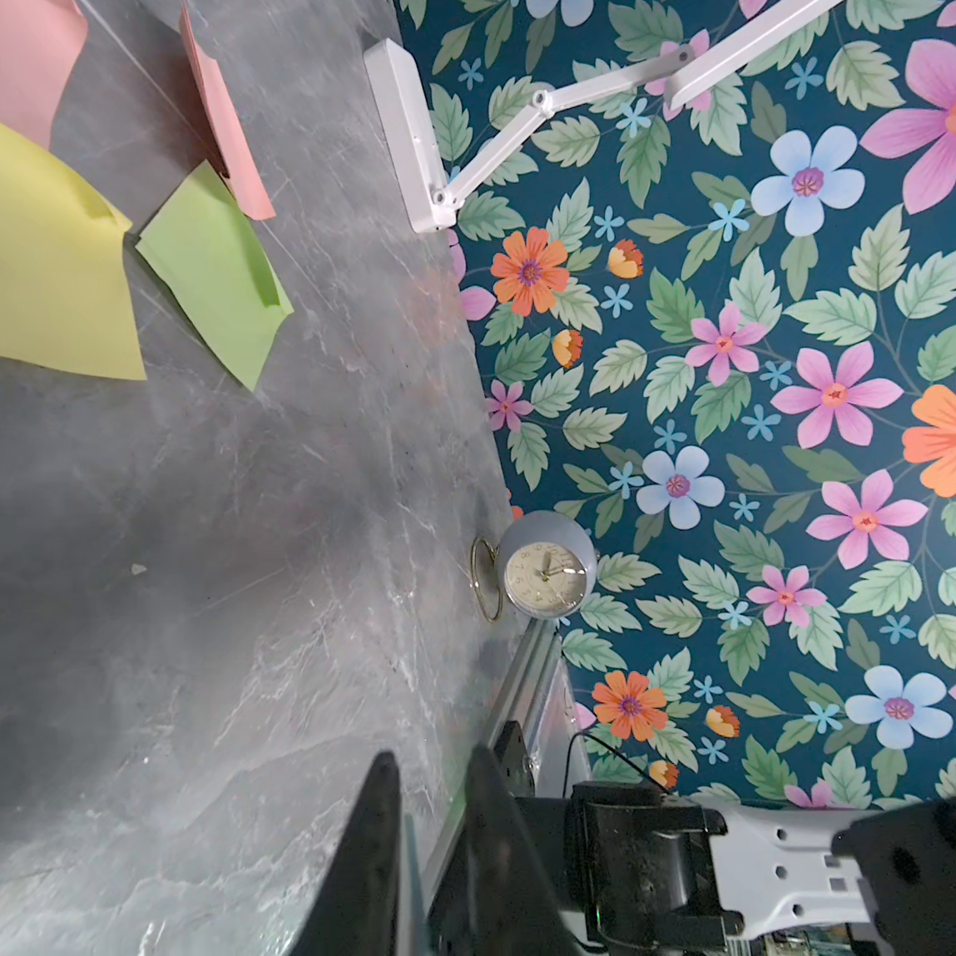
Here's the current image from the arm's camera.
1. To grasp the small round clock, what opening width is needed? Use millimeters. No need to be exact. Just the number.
82
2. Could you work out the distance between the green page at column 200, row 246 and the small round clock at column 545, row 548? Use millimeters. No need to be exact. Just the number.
336
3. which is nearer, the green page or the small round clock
green page
